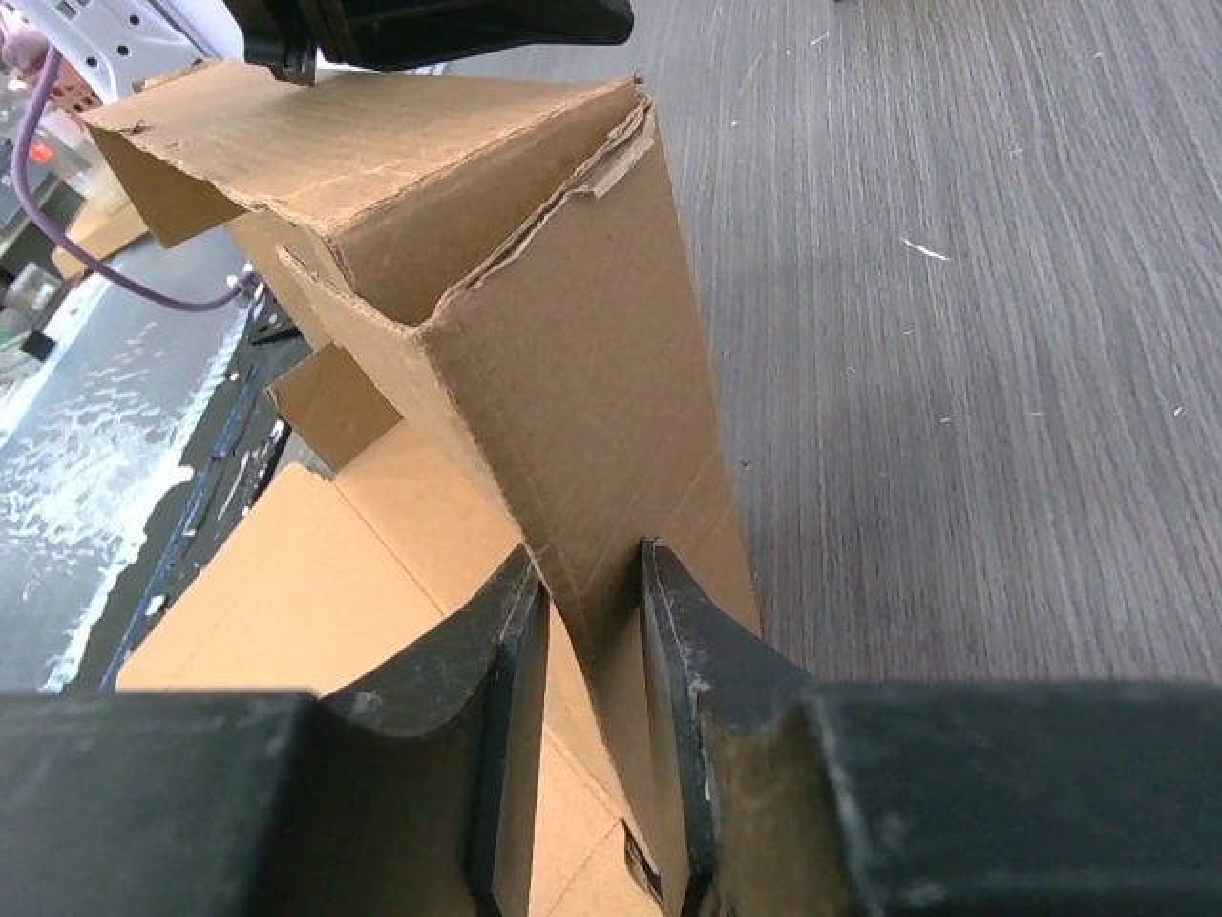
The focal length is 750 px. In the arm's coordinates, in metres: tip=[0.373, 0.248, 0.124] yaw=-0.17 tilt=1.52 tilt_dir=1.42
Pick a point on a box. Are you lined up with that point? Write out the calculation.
Box: at (468, 239)
Where the gripper would land, going straight down: (589, 556)
Offset right in the picture ≈ 0.015 m (as if seen from straight overhead; perspective puts the point's pixel left of the landing spot)
Offset up in the picture ≈ 0.011 m
Picture right, in the arm's axes = (cos(yaw), sin(yaw)) = (cos(-0.17), sin(-0.17)) = (0.986, -0.169)
Picture up, in the arm's axes = (-sin(yaw), cos(yaw)) = (0.169, 0.986)
Move = offset right × picture right + offset up × picture up = 0.015 × (0.986, -0.169) + 0.011 × (0.169, 0.986) = (0.017, 0.008) m
New position = tip + move = (0.373, 0.248) + (0.017, 0.008) = (0.390, 0.256) m
Distance to move = √(0.017² + 0.008²) = 0.019 m
Lined up (within 0.02 m)? 0.019 < 0.02, so yes
